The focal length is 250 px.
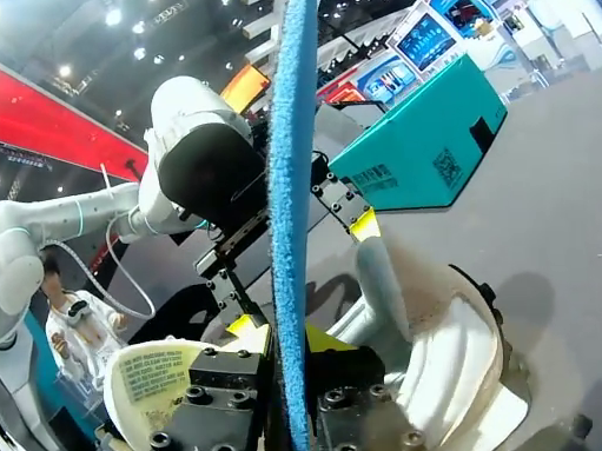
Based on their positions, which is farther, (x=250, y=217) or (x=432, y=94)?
(x=432, y=94)

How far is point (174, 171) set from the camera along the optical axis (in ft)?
0.47

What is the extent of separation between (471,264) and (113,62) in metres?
6.27

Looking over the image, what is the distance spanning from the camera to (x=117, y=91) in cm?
391.9

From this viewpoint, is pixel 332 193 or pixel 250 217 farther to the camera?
pixel 250 217

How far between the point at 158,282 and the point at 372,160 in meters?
2.59

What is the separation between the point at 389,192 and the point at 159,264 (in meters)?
2.54

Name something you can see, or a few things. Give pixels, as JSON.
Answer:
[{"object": "insole", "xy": [289, 188]}, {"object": "shoe", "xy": [454, 358]}]

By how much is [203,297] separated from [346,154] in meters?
2.40

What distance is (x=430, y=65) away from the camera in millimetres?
5259

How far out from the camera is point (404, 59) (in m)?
6.00

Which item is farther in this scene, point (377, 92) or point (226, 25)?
point (377, 92)

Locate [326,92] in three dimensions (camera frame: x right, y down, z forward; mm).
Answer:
(864, -4175, 7039)

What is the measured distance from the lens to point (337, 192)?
0.17 m

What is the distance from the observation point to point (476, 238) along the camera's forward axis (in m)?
0.21

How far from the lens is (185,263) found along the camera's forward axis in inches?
92.61

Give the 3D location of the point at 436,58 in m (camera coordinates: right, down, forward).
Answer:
(3.743, -4.546, 4.911)

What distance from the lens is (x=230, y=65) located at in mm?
5869
